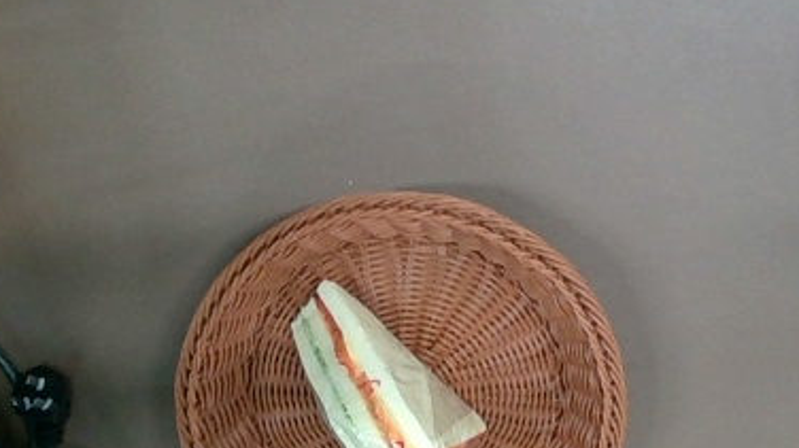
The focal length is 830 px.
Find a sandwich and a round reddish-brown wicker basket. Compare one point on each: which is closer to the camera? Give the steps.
Sandwich: pixel (383, 393), depth ~ 48.8 cm
Round reddish-brown wicker basket: pixel (530, 321), depth ~ 56.9 cm
Depths: 48.8 < 56.9
Answer: sandwich
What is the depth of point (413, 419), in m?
0.475
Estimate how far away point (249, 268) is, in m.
0.516
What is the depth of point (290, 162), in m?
0.558
